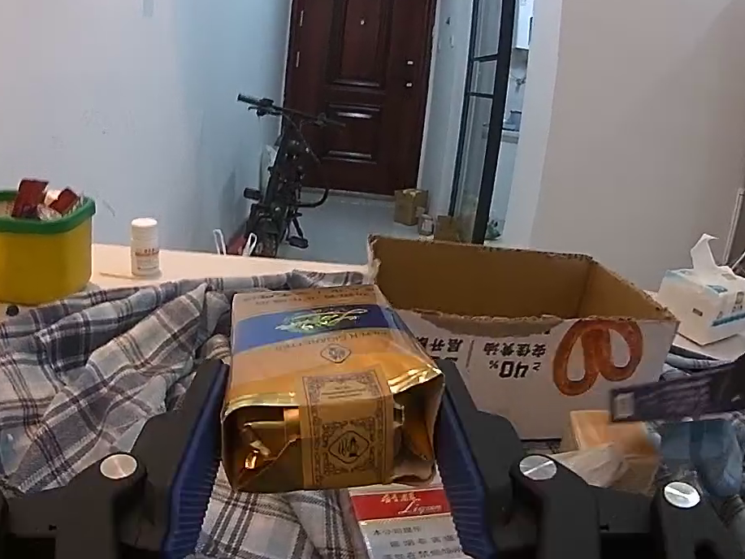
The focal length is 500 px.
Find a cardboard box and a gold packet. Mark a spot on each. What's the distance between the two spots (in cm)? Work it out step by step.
Cardboard box: at (542, 332), depth ≈ 27.8 cm
Gold packet: at (335, 395), depth ≈ 9.8 cm
Difference across the image ≈ 12.9 cm
Depth difference = 27.8 - 9.8 = 18.0 cm
Total distance = √(difference across the image² + depth difference²) = √(12.9² + 18.0²) = 22.1 cm
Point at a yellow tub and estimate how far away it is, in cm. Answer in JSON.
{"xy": [19, 259], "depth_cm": 38.6}
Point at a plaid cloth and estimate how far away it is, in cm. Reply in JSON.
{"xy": [59, 387], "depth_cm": 28.0}
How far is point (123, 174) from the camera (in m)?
1.297
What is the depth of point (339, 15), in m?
3.852
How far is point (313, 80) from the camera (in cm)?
402.7
